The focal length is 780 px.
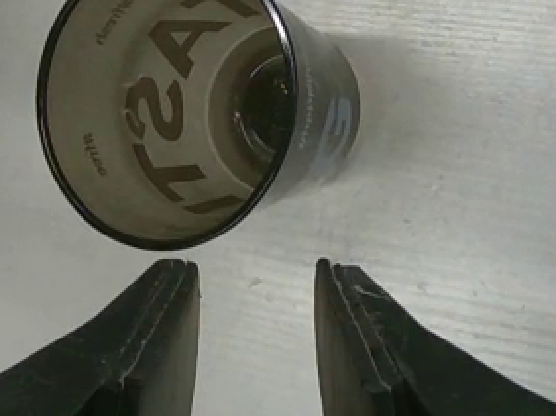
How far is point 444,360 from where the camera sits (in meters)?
0.10

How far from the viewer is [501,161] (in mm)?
268

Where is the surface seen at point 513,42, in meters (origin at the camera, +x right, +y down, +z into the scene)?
(0.081, -0.057, 0.263)

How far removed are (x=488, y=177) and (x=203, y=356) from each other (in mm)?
138

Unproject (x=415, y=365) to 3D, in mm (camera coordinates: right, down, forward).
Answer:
(16, 18, 92)

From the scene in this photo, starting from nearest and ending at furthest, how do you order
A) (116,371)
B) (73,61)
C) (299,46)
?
(116,371), (299,46), (73,61)

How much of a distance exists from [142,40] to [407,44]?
0.314ft

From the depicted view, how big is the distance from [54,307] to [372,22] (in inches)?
7.68

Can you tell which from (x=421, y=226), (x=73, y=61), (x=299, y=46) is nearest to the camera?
(x=299, y=46)

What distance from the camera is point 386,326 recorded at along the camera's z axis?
10.6 cm

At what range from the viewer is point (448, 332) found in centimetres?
28.0

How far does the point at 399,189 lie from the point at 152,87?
97 millimetres

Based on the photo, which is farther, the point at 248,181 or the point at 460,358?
the point at 248,181

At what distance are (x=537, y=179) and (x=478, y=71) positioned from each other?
42 mm

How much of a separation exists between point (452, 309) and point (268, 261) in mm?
74

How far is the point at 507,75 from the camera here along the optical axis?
0.870ft

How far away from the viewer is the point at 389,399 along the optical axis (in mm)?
85

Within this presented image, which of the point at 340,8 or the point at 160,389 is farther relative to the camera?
the point at 340,8

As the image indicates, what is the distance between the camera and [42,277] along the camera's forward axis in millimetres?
361

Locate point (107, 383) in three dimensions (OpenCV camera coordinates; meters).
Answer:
(-0.019, 0.019, 0.086)

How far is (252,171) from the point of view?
304mm

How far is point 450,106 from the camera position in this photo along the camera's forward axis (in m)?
0.27
